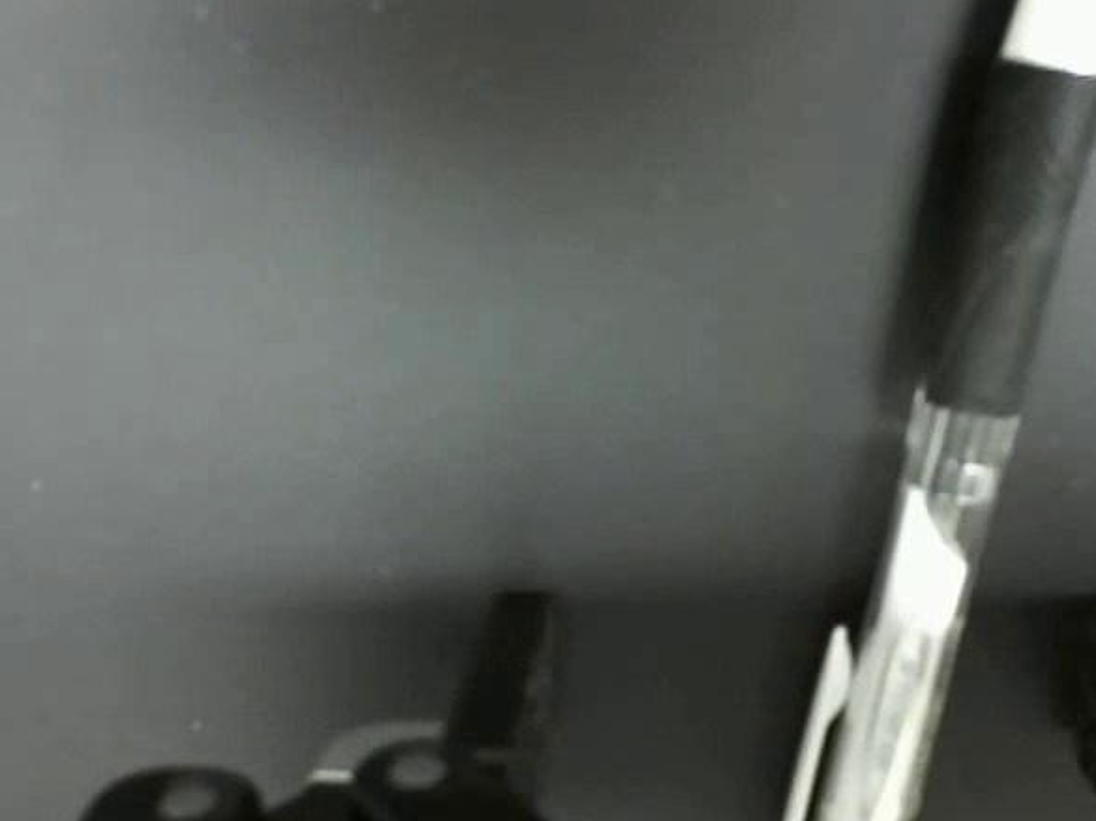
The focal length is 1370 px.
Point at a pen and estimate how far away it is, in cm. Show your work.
Pixel: (872, 726)
Edge pixels: (915, 397), (1017, 424)
Apparent size = √((1017 - 915)² + (424 - 397)²) = 106 px
Physical size ≈ 1.1 cm
Distance from the camera = focal length · physical size / apparent size = 1370 · 1.1 / 106 = 14.2 cm
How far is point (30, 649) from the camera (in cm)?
16.0
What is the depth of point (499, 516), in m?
0.155
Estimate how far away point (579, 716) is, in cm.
16.4
